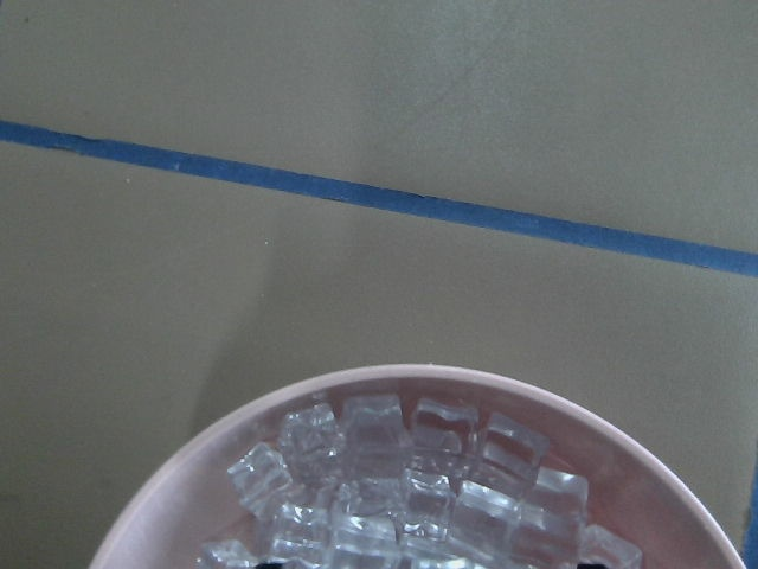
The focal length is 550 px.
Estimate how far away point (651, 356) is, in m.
0.245
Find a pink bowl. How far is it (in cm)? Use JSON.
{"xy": [185, 506], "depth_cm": 18.6}
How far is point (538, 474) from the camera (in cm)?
20.3
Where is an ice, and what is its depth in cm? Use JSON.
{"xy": [428, 494], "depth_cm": 20.0}
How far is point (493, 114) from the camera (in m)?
0.258
